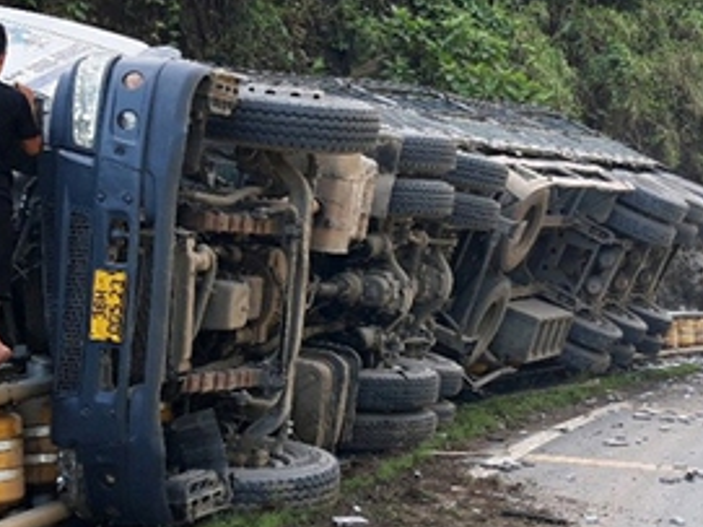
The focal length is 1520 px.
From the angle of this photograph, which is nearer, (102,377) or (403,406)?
(102,377)

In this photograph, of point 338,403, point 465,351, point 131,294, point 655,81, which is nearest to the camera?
point 131,294

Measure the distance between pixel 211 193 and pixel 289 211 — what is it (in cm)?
60

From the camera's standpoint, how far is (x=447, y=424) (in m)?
10.7

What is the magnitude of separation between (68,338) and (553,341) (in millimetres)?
7991

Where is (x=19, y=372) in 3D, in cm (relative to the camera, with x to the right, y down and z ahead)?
(-135, 44, 627)

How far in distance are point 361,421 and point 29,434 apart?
315 cm

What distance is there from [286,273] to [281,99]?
2.78 ft

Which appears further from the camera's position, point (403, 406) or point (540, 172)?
point (540, 172)

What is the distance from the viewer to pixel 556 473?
373 inches

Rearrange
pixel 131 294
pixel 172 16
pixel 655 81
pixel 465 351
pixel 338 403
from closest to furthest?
pixel 131 294, pixel 338 403, pixel 465 351, pixel 172 16, pixel 655 81

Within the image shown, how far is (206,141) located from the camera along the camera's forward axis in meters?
6.89

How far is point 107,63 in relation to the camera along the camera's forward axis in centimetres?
633

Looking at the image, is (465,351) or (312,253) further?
(465,351)

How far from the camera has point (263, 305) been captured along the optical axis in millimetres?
7356

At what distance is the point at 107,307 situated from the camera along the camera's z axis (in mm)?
6111

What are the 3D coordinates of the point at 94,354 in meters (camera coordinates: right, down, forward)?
(-1.02, 0.36, 6.15)

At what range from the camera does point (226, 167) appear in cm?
720

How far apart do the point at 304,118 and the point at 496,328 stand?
18.9 ft

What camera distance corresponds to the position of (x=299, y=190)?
7445 mm

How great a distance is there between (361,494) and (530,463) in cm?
193

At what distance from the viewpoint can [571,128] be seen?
16894 mm

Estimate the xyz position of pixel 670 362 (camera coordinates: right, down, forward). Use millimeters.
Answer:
(4075, 1259, 19250)
